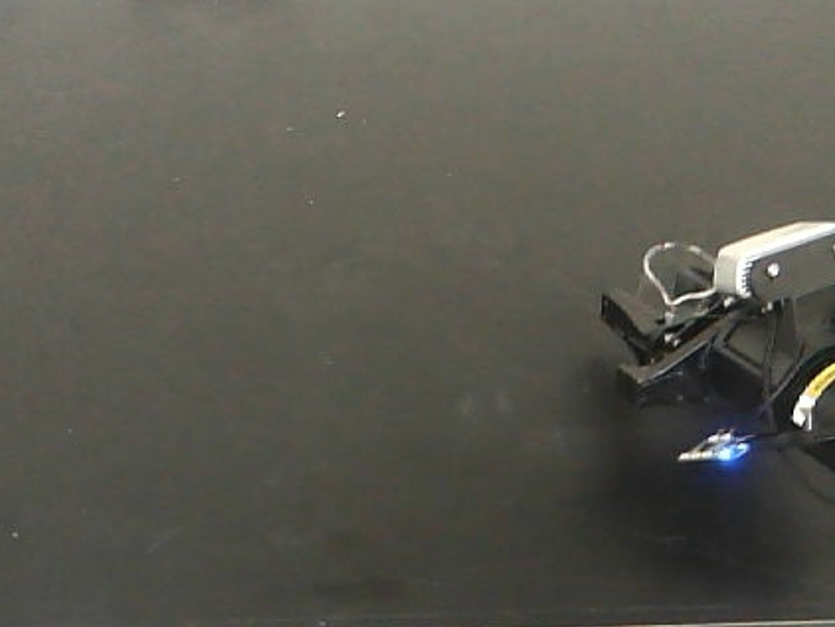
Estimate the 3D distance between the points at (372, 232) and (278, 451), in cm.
20.1
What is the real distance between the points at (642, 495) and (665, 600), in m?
0.065
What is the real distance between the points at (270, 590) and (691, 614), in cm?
23.3
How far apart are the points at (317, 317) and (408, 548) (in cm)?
18.3
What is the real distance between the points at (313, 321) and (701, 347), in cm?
25.4
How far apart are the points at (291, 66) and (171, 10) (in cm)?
14.7
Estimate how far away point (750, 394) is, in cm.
54.1
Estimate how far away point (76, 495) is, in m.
0.579
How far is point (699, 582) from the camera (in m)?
0.545
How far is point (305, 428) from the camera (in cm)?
61.1
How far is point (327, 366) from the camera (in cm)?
64.3
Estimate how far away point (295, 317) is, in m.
0.669
